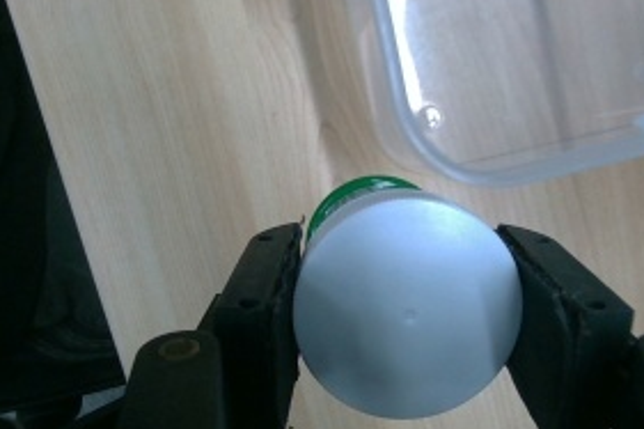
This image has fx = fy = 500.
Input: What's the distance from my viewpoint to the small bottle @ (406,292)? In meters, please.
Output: 0.082 m
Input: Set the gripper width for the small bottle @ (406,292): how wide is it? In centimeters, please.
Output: 3.9 cm
